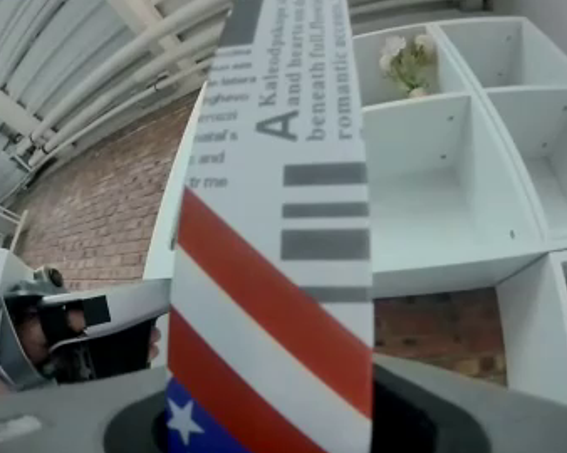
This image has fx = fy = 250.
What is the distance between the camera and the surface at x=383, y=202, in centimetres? 64.2 cm
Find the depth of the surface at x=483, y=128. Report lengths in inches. 14.7 in
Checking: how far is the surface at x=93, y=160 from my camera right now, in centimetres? 191.0 cm
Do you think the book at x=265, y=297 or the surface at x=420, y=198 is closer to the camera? The book at x=265, y=297
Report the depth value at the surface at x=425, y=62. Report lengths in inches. 21.3 in
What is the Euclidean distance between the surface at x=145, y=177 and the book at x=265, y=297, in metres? 1.560 m
